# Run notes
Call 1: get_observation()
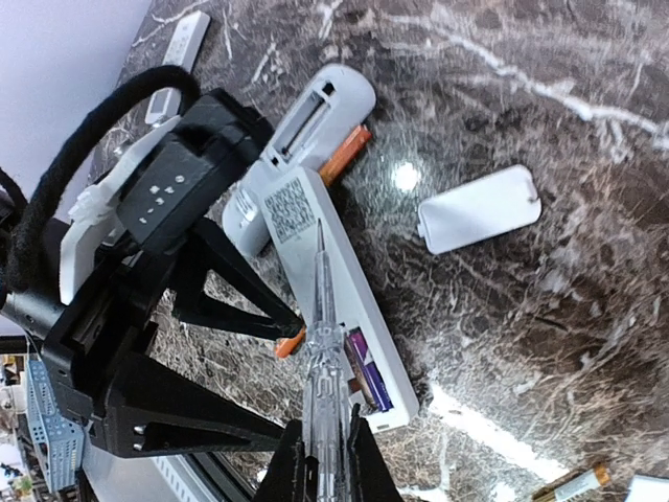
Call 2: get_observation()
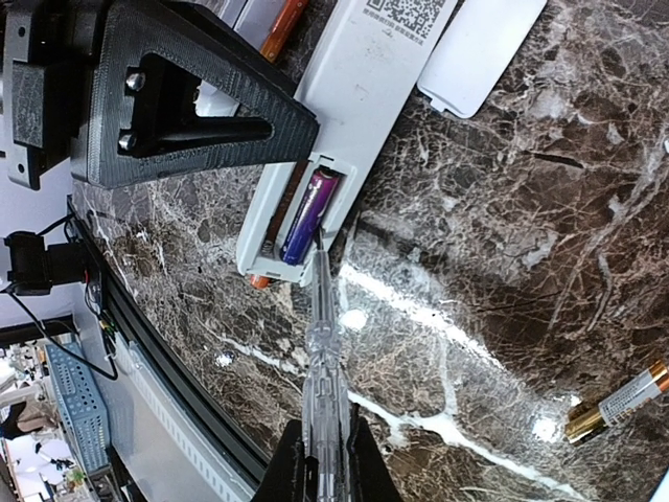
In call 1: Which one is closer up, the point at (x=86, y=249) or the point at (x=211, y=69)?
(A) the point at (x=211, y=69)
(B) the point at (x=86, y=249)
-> (B)
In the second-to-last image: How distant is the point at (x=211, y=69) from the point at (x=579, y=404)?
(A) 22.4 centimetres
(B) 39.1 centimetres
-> (B)
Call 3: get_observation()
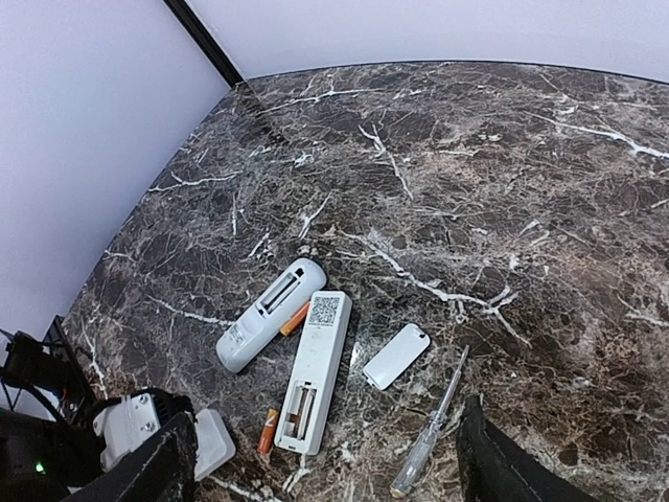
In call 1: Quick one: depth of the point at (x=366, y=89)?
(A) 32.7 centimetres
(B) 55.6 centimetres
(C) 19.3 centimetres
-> (C)
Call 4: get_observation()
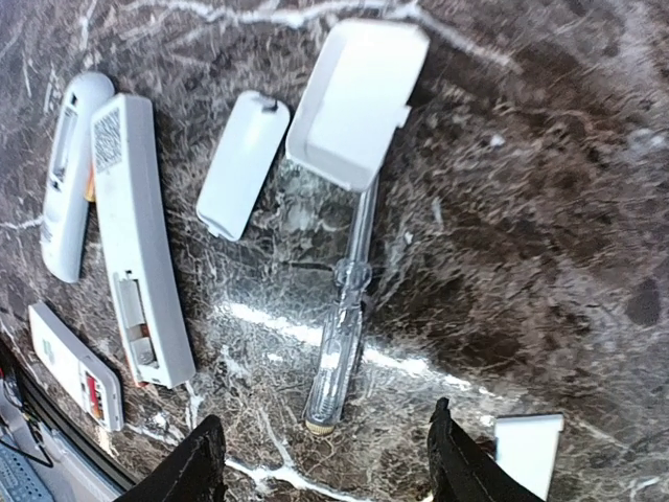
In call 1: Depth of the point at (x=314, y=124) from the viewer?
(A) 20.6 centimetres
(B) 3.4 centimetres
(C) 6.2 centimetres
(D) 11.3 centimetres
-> (A)
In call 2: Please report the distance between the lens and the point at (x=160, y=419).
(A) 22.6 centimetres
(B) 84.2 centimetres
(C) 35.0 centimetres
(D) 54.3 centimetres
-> (C)
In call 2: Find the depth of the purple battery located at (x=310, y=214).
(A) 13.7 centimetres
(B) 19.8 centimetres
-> (A)
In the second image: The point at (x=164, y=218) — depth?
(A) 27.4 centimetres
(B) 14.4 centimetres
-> (A)
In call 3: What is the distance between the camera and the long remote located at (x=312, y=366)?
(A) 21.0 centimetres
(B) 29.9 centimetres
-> (B)
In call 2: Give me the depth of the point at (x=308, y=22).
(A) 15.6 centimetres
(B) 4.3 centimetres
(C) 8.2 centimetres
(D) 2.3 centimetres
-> (A)
